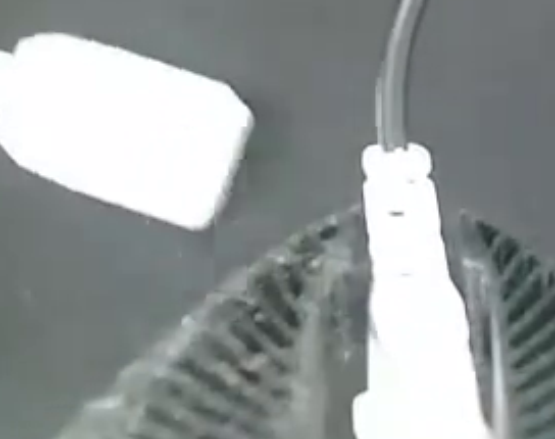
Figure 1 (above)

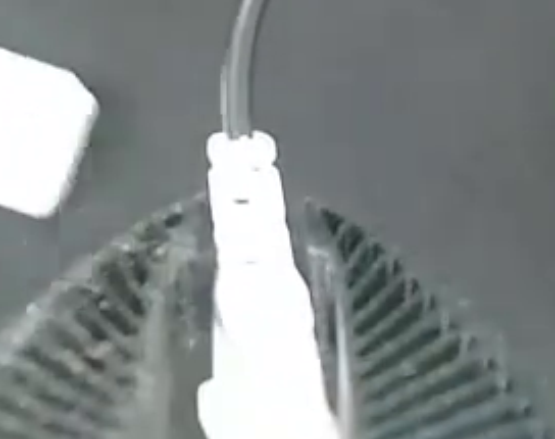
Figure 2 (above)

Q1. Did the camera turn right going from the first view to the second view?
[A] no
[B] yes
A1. B

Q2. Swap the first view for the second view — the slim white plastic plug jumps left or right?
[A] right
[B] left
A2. B

